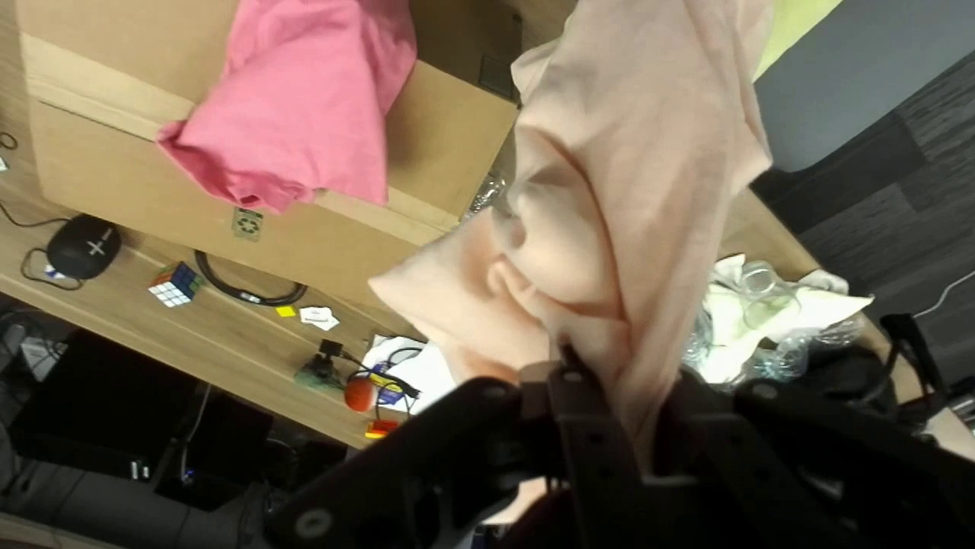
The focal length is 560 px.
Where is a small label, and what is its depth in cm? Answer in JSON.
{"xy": [247, 223], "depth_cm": 67.7}
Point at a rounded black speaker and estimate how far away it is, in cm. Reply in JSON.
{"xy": [71, 248], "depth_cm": 97.2}
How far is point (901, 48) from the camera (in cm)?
91.0
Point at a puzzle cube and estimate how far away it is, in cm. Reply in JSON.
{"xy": [176, 284], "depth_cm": 107.4}
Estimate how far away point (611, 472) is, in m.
0.089
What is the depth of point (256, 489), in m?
3.289
